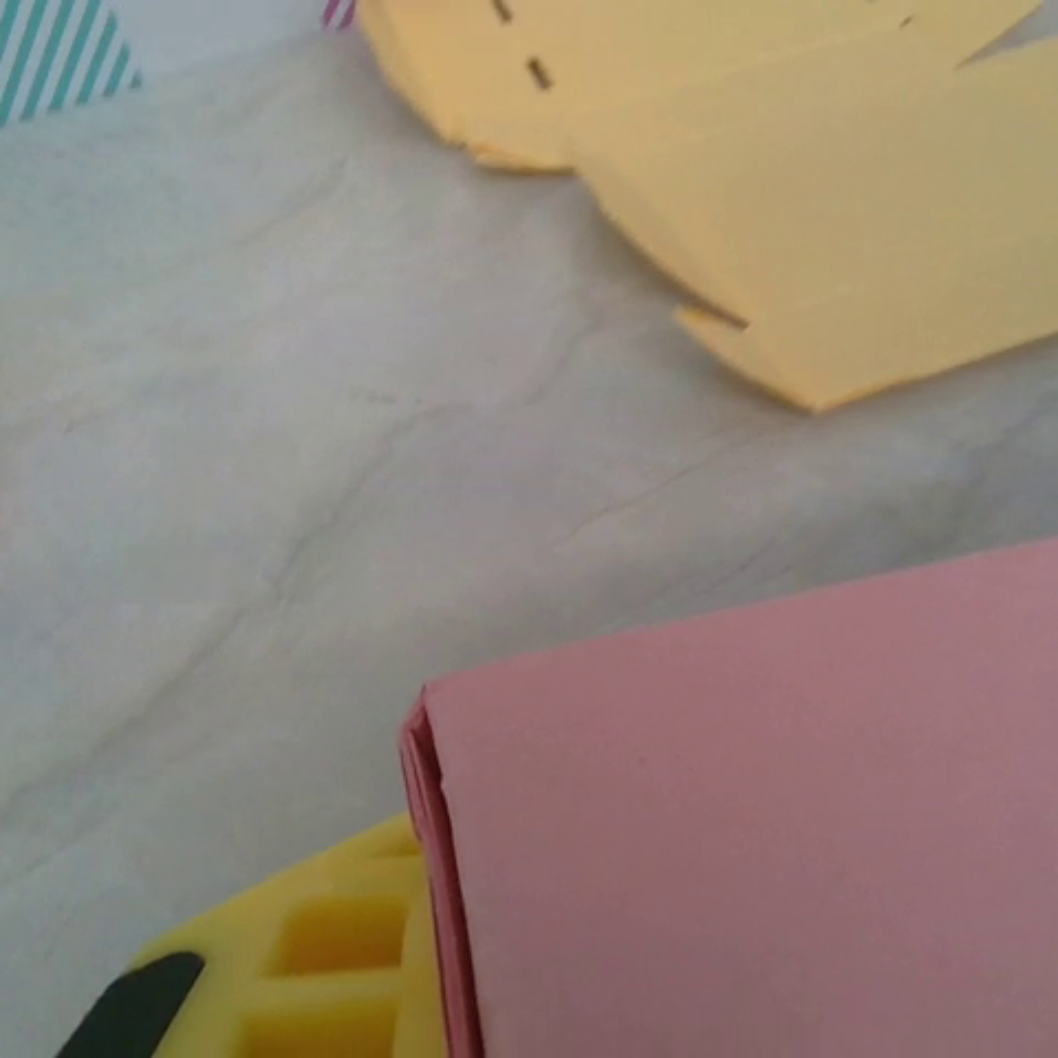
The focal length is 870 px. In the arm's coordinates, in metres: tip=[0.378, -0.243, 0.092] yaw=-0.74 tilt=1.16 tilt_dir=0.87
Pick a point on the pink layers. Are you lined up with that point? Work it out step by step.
Pink layers: at (821, 816)
Spot straight below the gripper: (506, 859)
Offset right in the image ≈ 0.023 m
Offset up in the image ≈ -0.013 m (as if seen from straight overhead; perspective puts the point's pixel above the landing spot)
Image right, in the arm's axes = (cos(yaw), sin(yaw)) = (cos(-0.74), sin(-0.74)) = (0.738, -0.674)
Image up, in the arm's axes = (-sin(yaw), cos(yaw)) = (0.674, 0.738)
Move = offset right * image right + offset up * image up = 0.023 * (0.738, -0.674) + (-0.013) * (0.674, 0.738) = (0.008, -0.025) m
Target = tip + move = (0.378, -0.243) + (0.008, -0.025) = (0.386, -0.268) m
Length of the move = sqrt(0.008^2 + (-0.025)^2) = 0.026 m
Lined up (within 0.02 m)? 0.026 >= 0.02, so no
